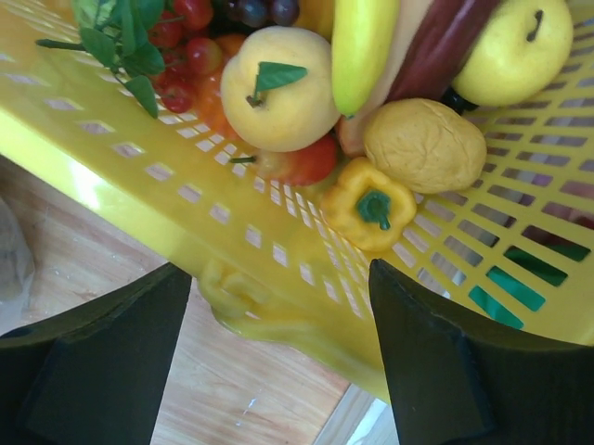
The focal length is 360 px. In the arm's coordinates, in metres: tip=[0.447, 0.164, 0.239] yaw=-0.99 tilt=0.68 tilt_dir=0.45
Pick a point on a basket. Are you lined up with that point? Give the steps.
Basket: at (281, 278)
Spot straight below the gripper: (278, 267)
Error right in the picture ≈ 0.001 m
Error up in the picture ≈ -0.003 m
Picture right, in the arm's axes = (cos(yaw), sin(yaw)) = (cos(-0.99), sin(-0.99)) = (0.549, -0.836)
Picture up, in the arm's axes = (-sin(yaw), cos(yaw)) = (0.836, 0.549)
Move = error right · picture right + error up · picture up = 0.001 · (0.549, -0.836) + (-0.003) · (0.836, 0.549) = (-0.002, -0.002) m
Target = tip + move = (0.447, 0.164) + (-0.002, -0.002) = (0.445, 0.162) m
Distance to move = √((-0.002)² + (-0.002)²) = 0.003 m
Lined up (within 0.02 m)? 0.003 < 0.02, so yes
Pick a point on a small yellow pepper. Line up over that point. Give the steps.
Small yellow pepper: at (368, 208)
Spot straight below the gripper: (278, 267)
Error right in the picture ≈ 0.072 m
Error up in the picture ≈ 0.006 m
Picture right, in the arm's axes = (cos(yaw), sin(yaw)) = (cos(-0.99), sin(-0.99)) = (0.549, -0.836)
Picture up, in the arm's axes = (-sin(yaw), cos(yaw)) = (0.836, 0.549)
Move = error right · picture right + error up · picture up = 0.072 · (0.549, -0.836) + 0.006 · (0.836, 0.549) = (0.045, -0.057) m
Target = tip + move = (0.447, 0.164) + (0.045, -0.057) = (0.492, 0.107) m
Distance to move = √(0.045² + (-0.057)²) = 0.073 m
Already lined up (within 0.02 m)? 0.073 ≥ 0.02, so no
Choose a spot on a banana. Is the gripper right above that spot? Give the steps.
Banana: at (364, 22)
Spot straight below the gripper: (278, 267)
Error right in the picture ≈ 0.046 m
Error up in the picture ≈ 0.110 m
Picture right, in the arm's axes = (cos(yaw), sin(yaw)) = (cos(-0.99), sin(-0.99)) = (0.549, -0.836)
Picture up, in the arm's axes = (-sin(yaw), cos(yaw)) = (0.836, 0.549)
Move = error right · picture right + error up · picture up = 0.046 · (0.549, -0.836) + 0.110 · (0.836, 0.549) = (0.117, 0.022) m
Target = tip + move = (0.447, 0.164) + (0.117, 0.022) = (0.564, 0.186) m
Distance to move = √(0.117² + 0.022²) = 0.119 m
Lined up (within 0.02 m)? 0.119 ≥ 0.02, so no
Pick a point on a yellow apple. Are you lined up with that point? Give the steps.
Yellow apple: at (290, 116)
Spot straight below the gripper: (278, 267)
Error right in the picture ≈ 0.011 m
Error up in the picture ≈ 0.066 m
Picture right, in the arm's axes = (cos(yaw), sin(yaw)) = (cos(-0.99), sin(-0.99)) = (0.549, -0.836)
Picture up, in the arm's axes = (-sin(yaw), cos(yaw)) = (0.836, 0.549)
Move = error right · picture right + error up · picture up = 0.011 · (0.549, -0.836) + 0.066 · (0.836, 0.549) = (0.061, 0.027) m
Target = tip + move = (0.447, 0.164) + (0.061, 0.027) = (0.508, 0.191) m
Distance to move = √(0.061² + 0.027²) = 0.067 m
Lined up (within 0.02 m)? 0.067 ≥ 0.02, so no
